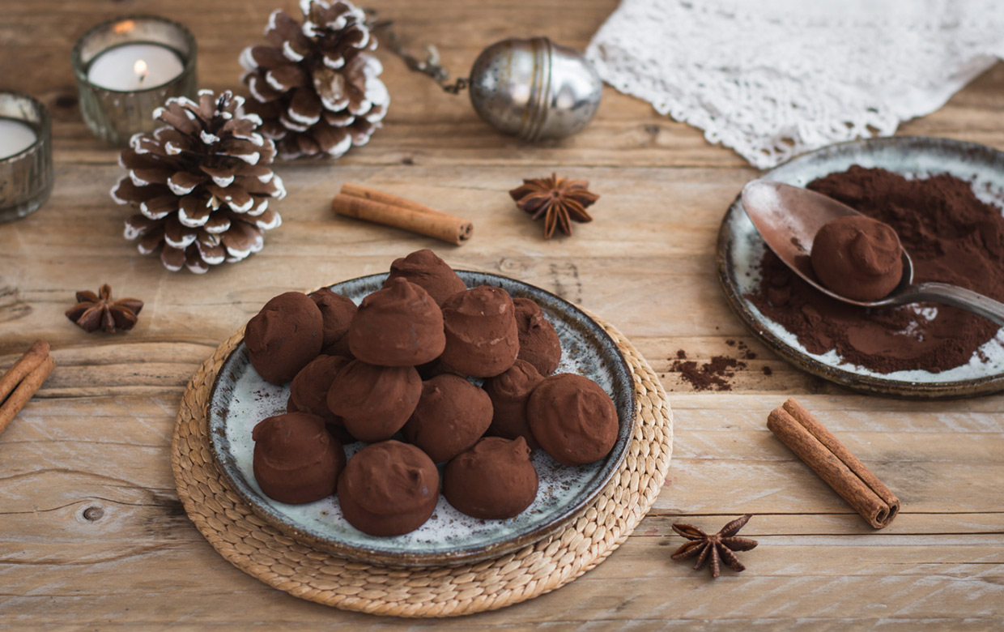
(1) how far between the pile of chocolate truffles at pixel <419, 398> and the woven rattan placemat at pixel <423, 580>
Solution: About 7.0 cm apart.
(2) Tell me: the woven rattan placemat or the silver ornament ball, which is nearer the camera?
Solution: It looks like the woven rattan placemat is nearer.
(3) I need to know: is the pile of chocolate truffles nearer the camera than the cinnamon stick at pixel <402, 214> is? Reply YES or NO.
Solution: YES
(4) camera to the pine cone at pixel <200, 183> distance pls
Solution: The depth is 57.9 cm.
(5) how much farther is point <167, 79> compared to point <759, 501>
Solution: Around 16.8 cm, I think.
